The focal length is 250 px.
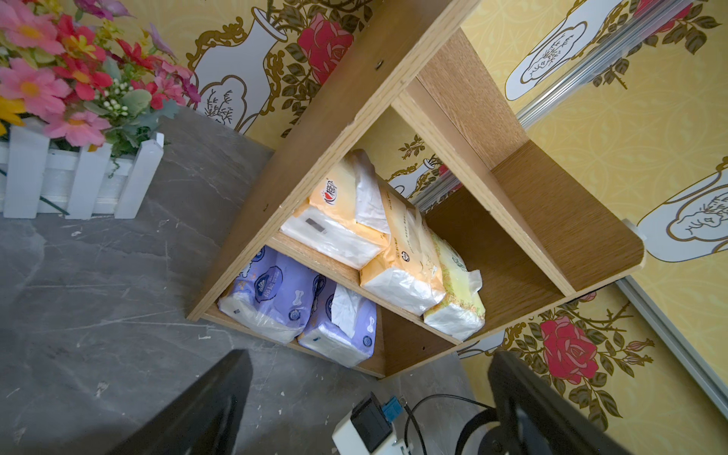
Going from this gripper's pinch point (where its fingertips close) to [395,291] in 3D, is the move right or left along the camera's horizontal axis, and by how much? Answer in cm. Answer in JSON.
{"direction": "right", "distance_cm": 3.0}

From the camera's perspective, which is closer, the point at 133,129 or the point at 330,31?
the point at 133,129

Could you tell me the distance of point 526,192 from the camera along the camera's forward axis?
1.309ft

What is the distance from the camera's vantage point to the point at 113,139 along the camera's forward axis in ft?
0.716

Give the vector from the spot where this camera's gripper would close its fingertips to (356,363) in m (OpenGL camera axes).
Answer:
(-0.013, -0.144, -0.276)

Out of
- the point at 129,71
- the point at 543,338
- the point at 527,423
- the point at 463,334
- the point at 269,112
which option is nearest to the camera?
the point at 527,423

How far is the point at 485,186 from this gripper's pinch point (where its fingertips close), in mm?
153

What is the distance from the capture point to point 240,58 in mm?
467

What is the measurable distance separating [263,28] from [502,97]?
1.373ft

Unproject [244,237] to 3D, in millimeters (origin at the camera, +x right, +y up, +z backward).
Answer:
(-118, -16, -248)

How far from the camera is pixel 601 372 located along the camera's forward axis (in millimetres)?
543

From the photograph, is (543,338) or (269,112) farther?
(543,338)

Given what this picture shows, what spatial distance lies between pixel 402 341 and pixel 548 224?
0.923 feet

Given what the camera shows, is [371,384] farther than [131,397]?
Yes

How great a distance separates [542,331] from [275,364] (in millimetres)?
633

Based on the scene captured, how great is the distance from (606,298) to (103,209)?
89.3 centimetres

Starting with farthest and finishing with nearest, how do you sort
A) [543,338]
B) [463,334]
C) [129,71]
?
1. [543,338]
2. [463,334]
3. [129,71]

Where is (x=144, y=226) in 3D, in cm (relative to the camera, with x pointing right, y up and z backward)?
(-27.2, -0.7, -31.2)

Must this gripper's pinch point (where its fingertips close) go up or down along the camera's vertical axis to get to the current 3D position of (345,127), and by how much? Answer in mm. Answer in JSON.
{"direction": "up", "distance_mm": 105}

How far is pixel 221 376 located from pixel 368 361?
38.6 cm

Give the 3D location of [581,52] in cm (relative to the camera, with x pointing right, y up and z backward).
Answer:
(57.6, 42.3, -67.9)

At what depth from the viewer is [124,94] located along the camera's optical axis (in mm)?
215

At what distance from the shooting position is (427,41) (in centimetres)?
13.2

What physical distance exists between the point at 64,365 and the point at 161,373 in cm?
6.9

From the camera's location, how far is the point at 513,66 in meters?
0.650

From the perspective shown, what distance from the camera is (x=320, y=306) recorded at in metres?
0.345

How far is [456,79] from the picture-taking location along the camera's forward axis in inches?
14.83
